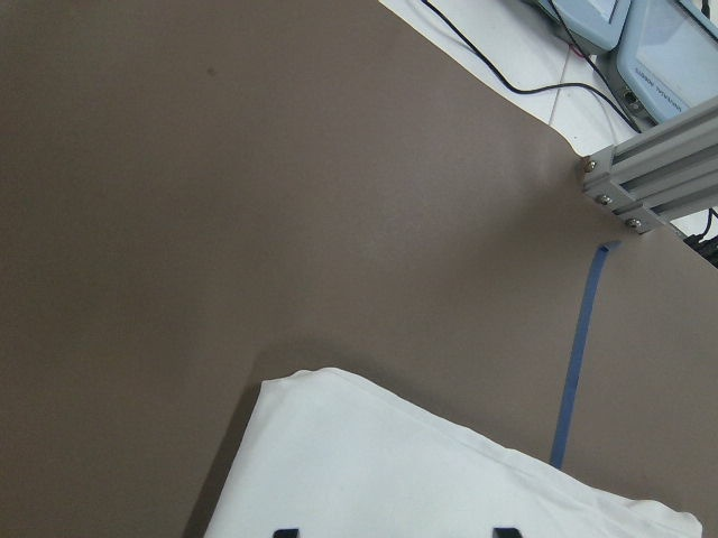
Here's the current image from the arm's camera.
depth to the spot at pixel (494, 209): 33.6 cm.
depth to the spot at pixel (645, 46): 61.2 cm.
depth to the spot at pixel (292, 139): 28.1 cm.
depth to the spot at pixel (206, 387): 23.1 cm.
